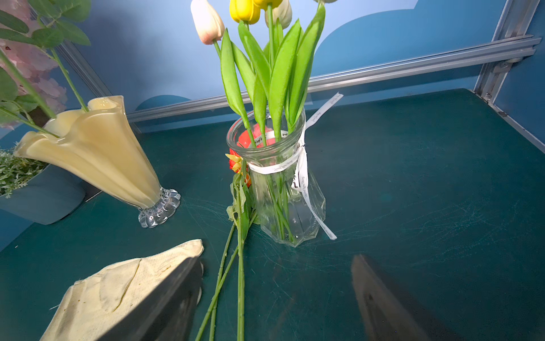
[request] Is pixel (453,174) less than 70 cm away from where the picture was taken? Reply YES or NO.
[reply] YES
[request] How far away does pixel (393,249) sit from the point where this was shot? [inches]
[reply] 10.5 in
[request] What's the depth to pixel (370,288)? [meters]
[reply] 0.075 m
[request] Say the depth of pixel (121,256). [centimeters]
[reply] 37.5 cm
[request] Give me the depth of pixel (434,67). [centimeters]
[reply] 43.6 cm
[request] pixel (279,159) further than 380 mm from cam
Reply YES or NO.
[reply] NO
